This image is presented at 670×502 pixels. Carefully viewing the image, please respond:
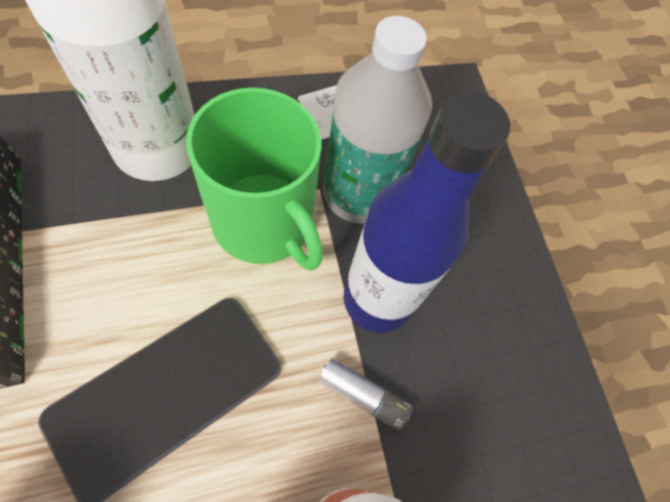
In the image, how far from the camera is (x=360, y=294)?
1.145ft

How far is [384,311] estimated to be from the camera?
0.348 metres

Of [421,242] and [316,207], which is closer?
[421,242]

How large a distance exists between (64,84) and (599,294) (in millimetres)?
1587

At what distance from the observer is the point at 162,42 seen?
1.073ft

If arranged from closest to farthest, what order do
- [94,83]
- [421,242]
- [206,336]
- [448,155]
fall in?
[448,155]
[421,242]
[94,83]
[206,336]

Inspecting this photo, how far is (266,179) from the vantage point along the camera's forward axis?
442 millimetres

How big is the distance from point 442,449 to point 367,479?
60mm

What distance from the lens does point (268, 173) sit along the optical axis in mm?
442

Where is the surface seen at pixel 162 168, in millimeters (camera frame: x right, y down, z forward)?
(-144, -69, 424)

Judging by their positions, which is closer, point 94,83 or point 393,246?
point 393,246

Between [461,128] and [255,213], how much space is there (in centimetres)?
17.1

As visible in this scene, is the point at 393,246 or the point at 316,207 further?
the point at 316,207

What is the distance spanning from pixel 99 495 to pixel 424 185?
0.290 meters

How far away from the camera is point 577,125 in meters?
1.547

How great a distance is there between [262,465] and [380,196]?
211 millimetres

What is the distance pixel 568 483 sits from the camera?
36.6cm

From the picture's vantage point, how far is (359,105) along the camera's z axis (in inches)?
12.54

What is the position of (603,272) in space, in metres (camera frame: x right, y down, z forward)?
(0.745, 0.059, 1.343)

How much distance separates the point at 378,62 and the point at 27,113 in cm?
33.4

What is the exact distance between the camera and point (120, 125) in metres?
0.368

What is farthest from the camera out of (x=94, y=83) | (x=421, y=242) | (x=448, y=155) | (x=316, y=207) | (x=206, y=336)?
(x=316, y=207)

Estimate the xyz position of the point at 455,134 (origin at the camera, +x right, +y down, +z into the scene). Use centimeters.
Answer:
(4.8, -4.7, 19.7)
